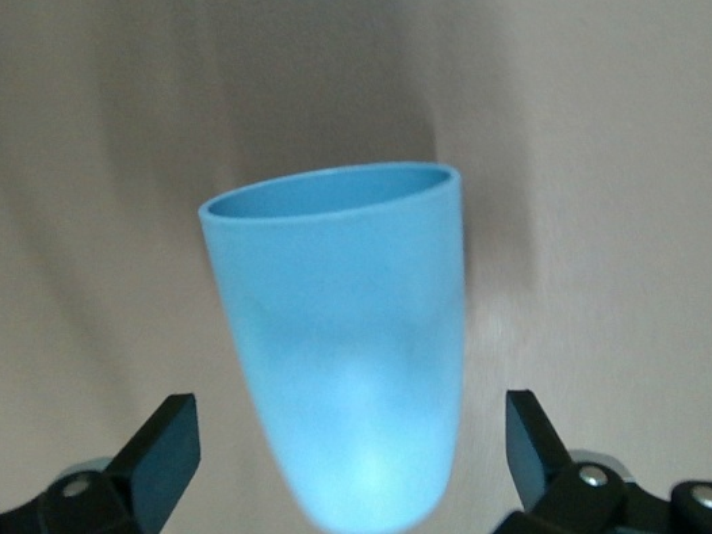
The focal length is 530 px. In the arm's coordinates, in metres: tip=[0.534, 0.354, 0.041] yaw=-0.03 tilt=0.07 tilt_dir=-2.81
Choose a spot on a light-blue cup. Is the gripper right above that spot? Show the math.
Light-blue cup: at (337, 263)
Spot straight below the gripper: (353, 401)
Gap right in the picture ≈ 0.002 m
Gap up in the picture ≈ 0.053 m
Picture right, in the arm's axes = (cos(yaw), sin(yaw)) = (cos(-0.03), sin(-0.03)) = (1.000, -0.030)
Picture up, in the arm's axes = (-sin(yaw), cos(yaw)) = (0.030, 1.000)
Move = gap right · picture right + gap up · picture up = 0.002 · (1.000, -0.030) + 0.053 · (0.030, 1.000) = (0.004, 0.053) m
New position = tip + move = (0.534, 0.354) + (0.004, 0.053) = (0.538, 0.407) m
Length of the move = √(0.004² + 0.053²) = 0.053 m
Lined up (within 0.02 m)? 0.053 ≥ 0.02, so no
